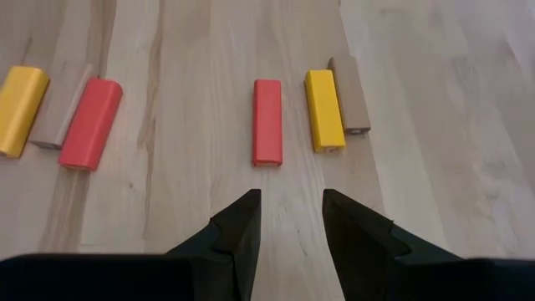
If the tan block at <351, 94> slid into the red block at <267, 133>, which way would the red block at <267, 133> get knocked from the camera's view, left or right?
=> Left
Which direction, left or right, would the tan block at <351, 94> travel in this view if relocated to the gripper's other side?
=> Left
